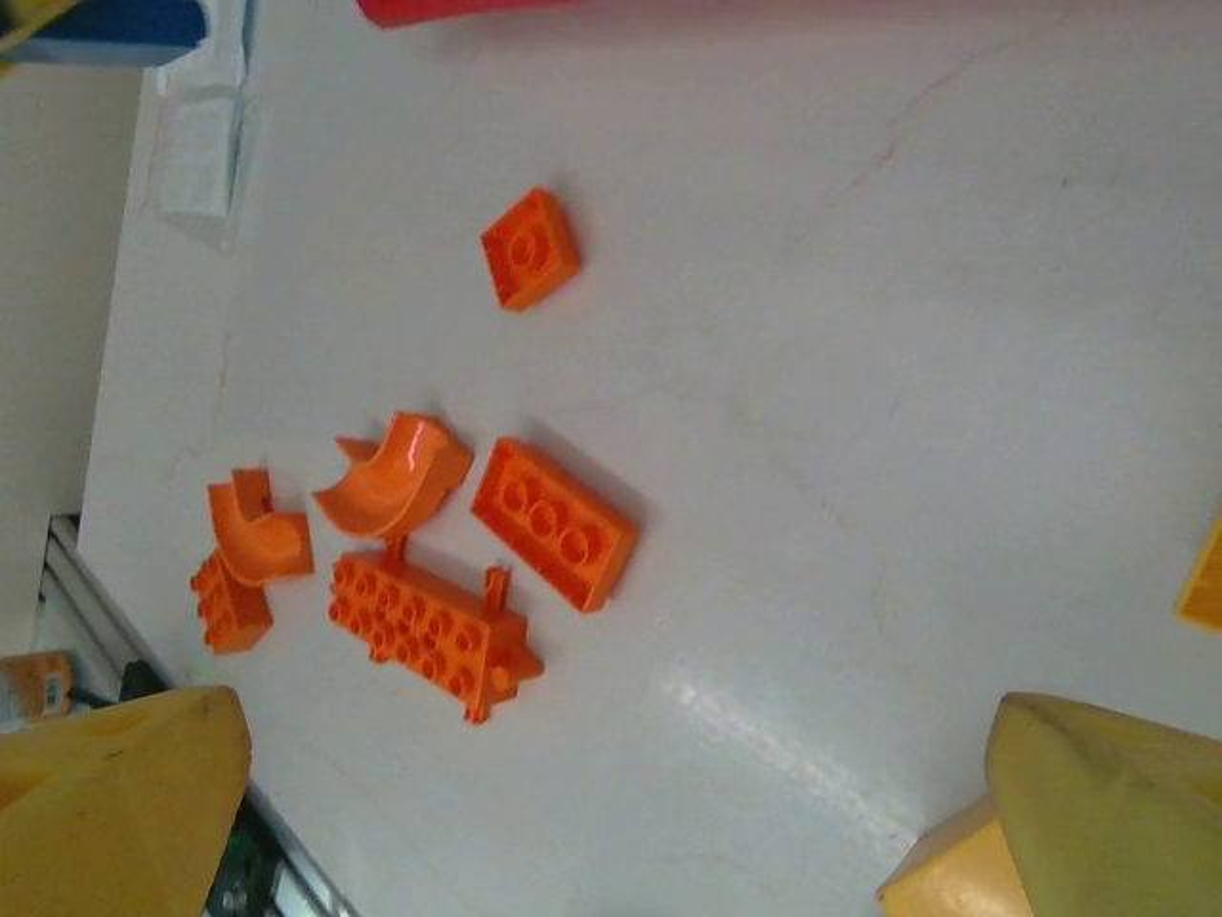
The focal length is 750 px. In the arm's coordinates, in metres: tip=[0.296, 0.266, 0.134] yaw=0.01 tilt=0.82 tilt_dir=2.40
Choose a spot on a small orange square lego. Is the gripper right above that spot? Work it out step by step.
Small orange square lego: pixel (527, 243)
Going straight down, the gripper lands at: (912, 613)
Gap right in the image ≈ -0.126 m
Gap up in the image ≈ 0.119 m
Image right, in the arm's axes = (cos(yaw), sin(yaw)) = (cos(0.01), sin(0.01)) = (1.000, 0.010)
Image up, in the arm's axes = (-sin(yaw), cos(yaw)) = (-0.010, 1.000)
Move = gap right × image right + gap up × image up = -0.126 × (1.000, 0.010) + 0.119 × (-0.010, 1.000) = (-0.127, 0.118) m
Target = tip + move = (0.296, 0.266) + (-0.127, 0.118) = (0.169, 0.384) m
Distance to move = √((-0.127)² + 0.118²) = 0.173 m
Lined up (within 0.02 m)? 0.173 ≥ 0.02, so no
